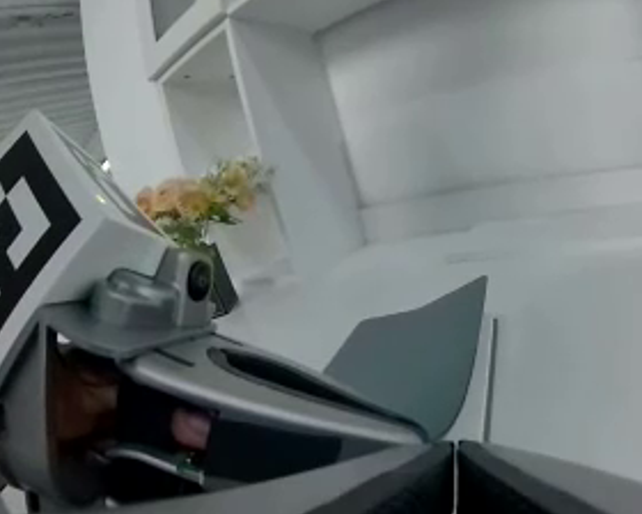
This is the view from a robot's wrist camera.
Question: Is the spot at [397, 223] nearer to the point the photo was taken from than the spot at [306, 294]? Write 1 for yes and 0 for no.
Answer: 0

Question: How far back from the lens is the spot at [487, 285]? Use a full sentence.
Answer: In camera coordinates, the spot at [487, 285] has a depth of 38.4 cm.

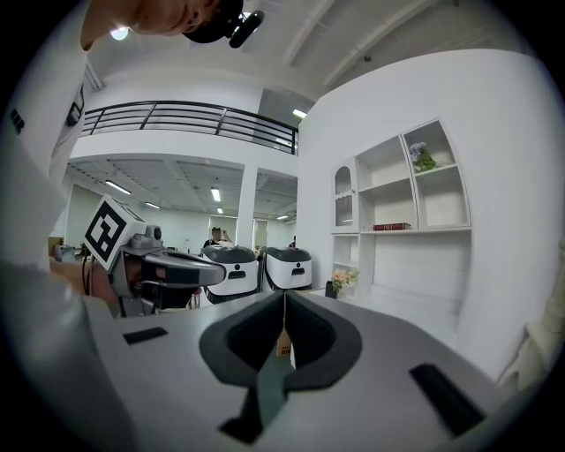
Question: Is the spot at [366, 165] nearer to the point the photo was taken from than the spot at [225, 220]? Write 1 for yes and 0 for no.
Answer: 1

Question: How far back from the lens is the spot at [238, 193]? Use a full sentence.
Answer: In camera coordinates, the spot at [238, 193] has a depth of 394.7 cm.

